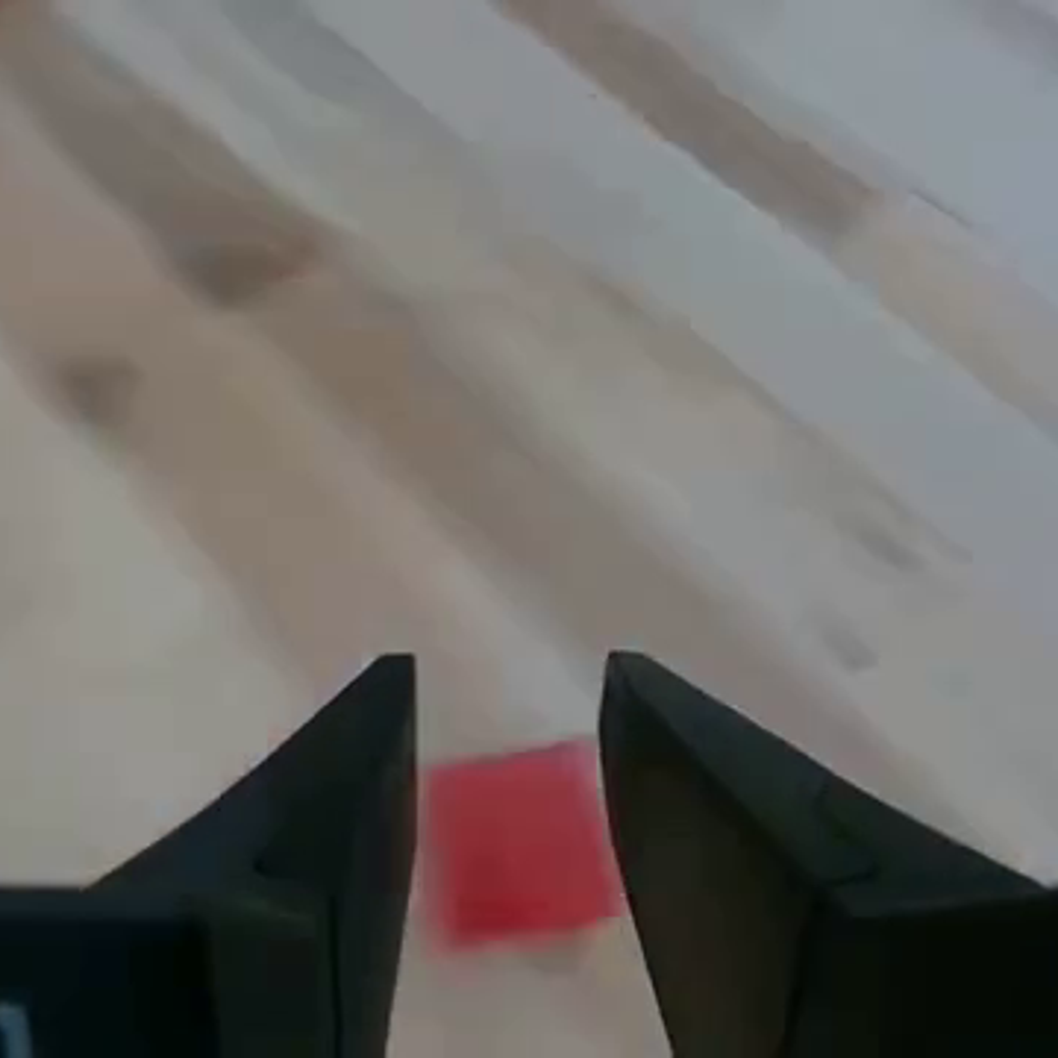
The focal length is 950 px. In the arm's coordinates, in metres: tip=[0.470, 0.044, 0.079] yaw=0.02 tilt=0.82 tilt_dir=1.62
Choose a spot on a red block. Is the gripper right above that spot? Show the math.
Red block: at (515, 839)
Going straight down, the gripper lands at: (493, 818)
Offset right in the picture ≈ 0.004 m
Offset up in the picture ≈ -0.004 m
Picture right, in the arm's axes = (cos(yaw), sin(yaw)) = (cos(0.02), sin(0.02)) = (1.000, 0.020)
Picture up, in the arm's axes = (-sin(yaw), cos(yaw)) = (-0.020, 1.000)
Move = offset right * picture right + offset up * picture up = 0.004 * (1.000, 0.020) + (-0.004) * (-0.020, 1.000) = (0.004, -0.004) m
Goal = tip + move = (0.470, 0.044) + (0.004, -0.004) = (0.474, 0.040) m
Length of the move = sqrt(0.004^2 + (-0.004)^2) = 0.006 m
Lined up (within 0.02 m)? 0.006 < 0.02, so yes
